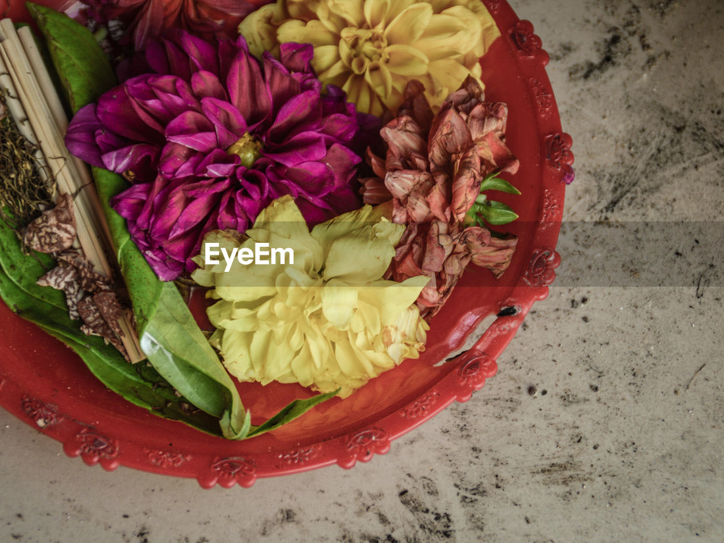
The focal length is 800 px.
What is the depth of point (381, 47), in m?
0.254
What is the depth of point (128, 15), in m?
0.272
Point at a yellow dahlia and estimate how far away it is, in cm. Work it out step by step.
Pixel: (310, 301)
Endpoints: (193, 277), (424, 320)
Apparent size = sqrt((424 - 193)**2 + (320 - 277)**2) = 235 px
Actual size ~ 7.1 cm
Distance from the camera = focal length * actual size / apparent size = 800 * 7.1 / 235 = 24.2 cm
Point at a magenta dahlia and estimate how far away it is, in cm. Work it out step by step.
Pixel: (217, 144)
Endpoints: (73, 154), (357, 129)
Apparent size = sqrt((357 - 73)**2 + (154 - 129)**2) = 285 px
Actual size ~ 8.4 cm
Distance from the camera = focal length * actual size / apparent size = 800 * 8.4 / 285 = 23.6 cm
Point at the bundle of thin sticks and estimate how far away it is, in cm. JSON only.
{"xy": [50, 139], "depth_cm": 25.9}
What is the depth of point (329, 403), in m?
0.270
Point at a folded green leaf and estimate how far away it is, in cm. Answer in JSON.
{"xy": [147, 290], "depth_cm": 24.4}
